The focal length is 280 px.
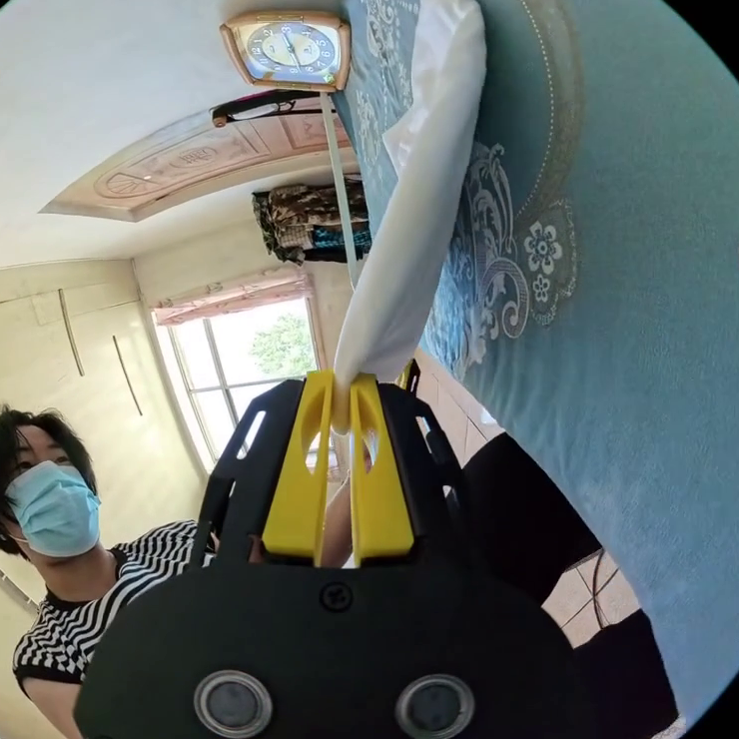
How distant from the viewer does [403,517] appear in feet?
0.214

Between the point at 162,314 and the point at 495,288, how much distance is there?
4.152 meters

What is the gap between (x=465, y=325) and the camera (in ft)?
1.110

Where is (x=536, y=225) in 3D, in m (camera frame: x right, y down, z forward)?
(0.132, -0.111, 0.181)

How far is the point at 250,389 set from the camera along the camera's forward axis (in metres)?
3.918

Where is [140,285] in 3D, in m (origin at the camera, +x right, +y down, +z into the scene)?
(-3.113, -1.226, 2.918)

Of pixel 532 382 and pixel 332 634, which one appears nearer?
pixel 332 634

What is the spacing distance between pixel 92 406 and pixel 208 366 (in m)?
1.825

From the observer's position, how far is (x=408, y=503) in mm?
69

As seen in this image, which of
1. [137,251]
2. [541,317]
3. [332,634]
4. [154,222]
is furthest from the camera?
[137,251]

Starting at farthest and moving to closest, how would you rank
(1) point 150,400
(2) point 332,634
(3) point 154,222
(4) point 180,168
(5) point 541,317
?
(1) point 150,400
(3) point 154,222
(4) point 180,168
(5) point 541,317
(2) point 332,634

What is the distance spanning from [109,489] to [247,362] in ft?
8.318

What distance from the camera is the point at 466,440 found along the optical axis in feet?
6.143

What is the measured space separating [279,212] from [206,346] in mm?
2413

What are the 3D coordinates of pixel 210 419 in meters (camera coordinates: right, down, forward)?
(-2.658, 0.834, 4.122)

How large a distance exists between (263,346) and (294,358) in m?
0.467

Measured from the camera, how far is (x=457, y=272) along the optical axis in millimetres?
329

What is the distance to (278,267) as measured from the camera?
3096mm

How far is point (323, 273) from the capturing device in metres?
3.225

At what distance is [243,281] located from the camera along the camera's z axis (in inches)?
121.52

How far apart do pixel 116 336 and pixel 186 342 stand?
1.086 metres

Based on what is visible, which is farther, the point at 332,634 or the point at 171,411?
the point at 171,411

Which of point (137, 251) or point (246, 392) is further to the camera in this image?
point (246, 392)
